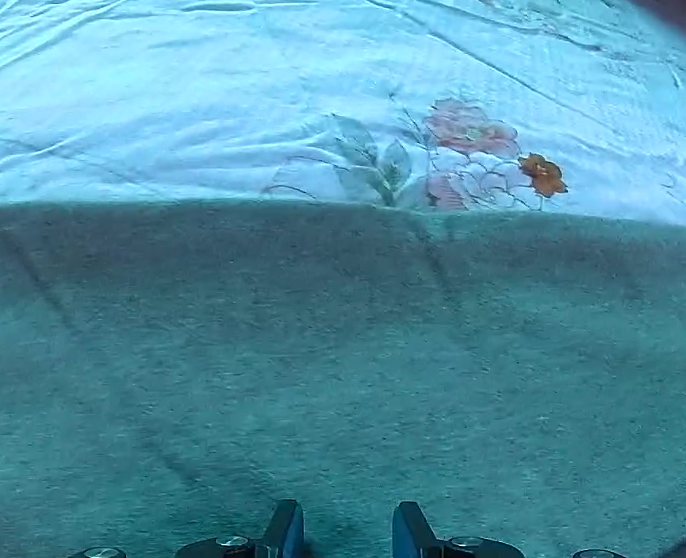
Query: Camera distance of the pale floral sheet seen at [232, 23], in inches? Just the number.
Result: 15.0
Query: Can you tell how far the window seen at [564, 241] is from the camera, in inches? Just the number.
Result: no window visible
